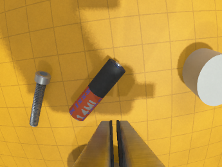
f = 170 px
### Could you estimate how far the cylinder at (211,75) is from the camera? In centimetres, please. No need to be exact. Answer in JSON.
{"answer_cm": 10}

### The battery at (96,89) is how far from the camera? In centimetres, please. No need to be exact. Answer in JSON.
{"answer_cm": 12}

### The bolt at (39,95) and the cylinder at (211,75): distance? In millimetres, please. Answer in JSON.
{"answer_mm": 122}

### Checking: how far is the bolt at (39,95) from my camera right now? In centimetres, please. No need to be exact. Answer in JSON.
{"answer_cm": 12}

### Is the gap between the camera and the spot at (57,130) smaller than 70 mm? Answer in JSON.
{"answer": false}

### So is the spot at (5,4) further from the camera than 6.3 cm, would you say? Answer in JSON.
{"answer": true}

